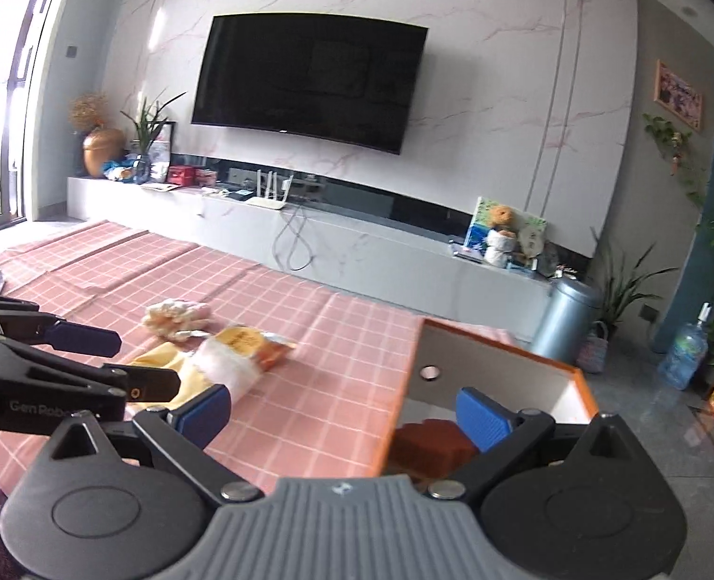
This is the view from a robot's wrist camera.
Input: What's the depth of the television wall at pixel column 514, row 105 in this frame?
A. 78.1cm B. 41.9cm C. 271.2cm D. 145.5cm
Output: D
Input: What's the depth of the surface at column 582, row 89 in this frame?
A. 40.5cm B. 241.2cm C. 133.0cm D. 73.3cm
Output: C
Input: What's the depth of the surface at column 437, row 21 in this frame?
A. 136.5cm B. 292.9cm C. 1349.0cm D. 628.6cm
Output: A
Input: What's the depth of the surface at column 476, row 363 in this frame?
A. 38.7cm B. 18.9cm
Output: A
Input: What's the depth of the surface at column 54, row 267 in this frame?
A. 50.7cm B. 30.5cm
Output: A
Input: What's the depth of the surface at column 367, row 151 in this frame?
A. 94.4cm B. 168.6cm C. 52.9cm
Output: B
